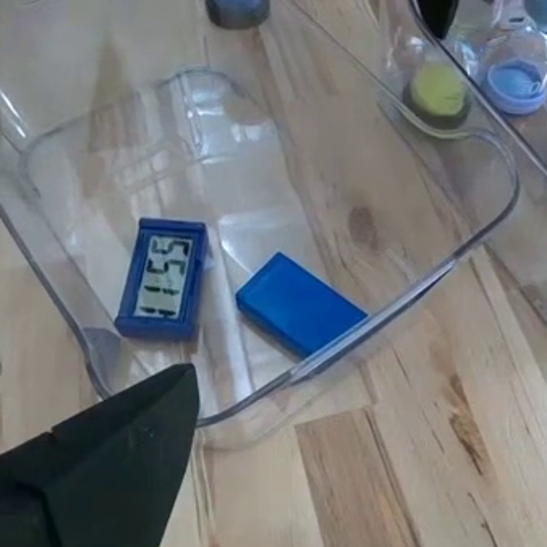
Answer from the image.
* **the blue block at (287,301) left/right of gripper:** left
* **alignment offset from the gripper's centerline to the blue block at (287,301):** left by 3.5 centimetres / down by 4.0 centimetres
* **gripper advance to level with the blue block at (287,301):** 14.5 centimetres
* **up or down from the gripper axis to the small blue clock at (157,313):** down
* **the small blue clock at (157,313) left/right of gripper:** left
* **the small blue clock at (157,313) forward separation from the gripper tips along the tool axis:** 13.8 centimetres
